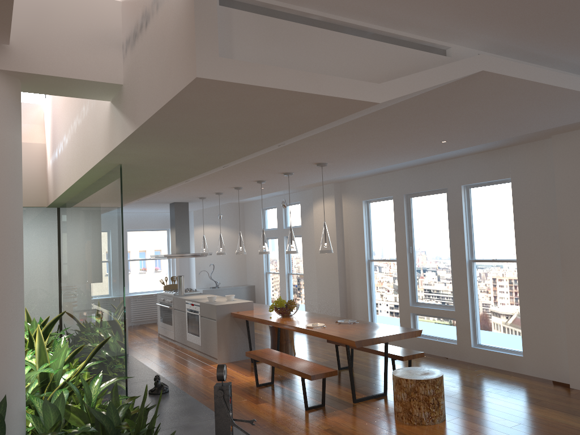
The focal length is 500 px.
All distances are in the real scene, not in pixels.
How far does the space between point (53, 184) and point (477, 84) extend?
478 centimetres

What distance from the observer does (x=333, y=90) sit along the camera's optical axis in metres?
2.15

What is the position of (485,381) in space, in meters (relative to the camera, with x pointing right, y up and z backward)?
(2.22, -1.86, -5.70)

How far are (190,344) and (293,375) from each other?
242 cm

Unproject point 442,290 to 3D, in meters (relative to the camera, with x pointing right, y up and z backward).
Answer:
(2.14, -1.03, -7.08)

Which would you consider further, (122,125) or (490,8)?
(122,125)

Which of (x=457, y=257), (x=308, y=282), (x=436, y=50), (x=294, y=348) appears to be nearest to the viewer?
(x=436, y=50)

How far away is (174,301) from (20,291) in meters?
6.32

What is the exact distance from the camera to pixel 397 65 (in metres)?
2.54

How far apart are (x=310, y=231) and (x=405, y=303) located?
2775 mm

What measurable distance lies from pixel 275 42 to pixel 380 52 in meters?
0.60

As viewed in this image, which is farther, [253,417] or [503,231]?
[503,231]

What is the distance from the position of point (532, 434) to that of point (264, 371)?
3391mm

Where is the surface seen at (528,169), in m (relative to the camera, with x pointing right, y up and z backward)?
(2.78, 0.56, -5.86)

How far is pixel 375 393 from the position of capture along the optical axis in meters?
5.42

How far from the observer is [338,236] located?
8.89 metres

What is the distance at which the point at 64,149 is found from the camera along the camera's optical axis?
492cm

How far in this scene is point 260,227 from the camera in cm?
1159

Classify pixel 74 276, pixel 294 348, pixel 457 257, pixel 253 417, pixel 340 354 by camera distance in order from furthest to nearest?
1. pixel 294 348
2. pixel 340 354
3. pixel 457 257
4. pixel 74 276
5. pixel 253 417

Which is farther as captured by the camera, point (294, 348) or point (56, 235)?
point (294, 348)

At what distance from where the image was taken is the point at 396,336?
503 cm

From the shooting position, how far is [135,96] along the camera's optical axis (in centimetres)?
259

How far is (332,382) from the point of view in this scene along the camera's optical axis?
5.96 meters
